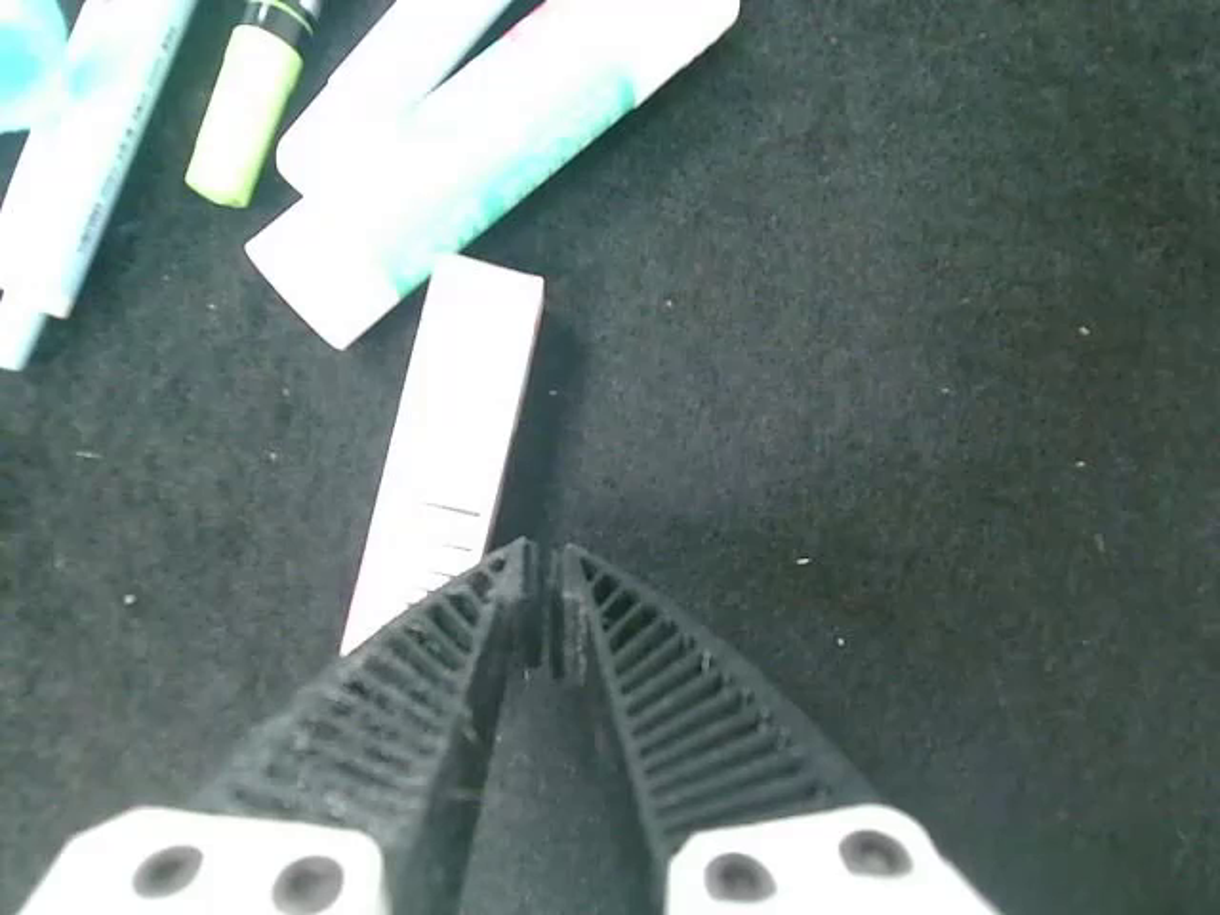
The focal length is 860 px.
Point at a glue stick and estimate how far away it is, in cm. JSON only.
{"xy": [366, 237], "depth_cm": 12.7}
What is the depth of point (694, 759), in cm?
8.8
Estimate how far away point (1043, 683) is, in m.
0.136
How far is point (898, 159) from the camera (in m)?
0.140
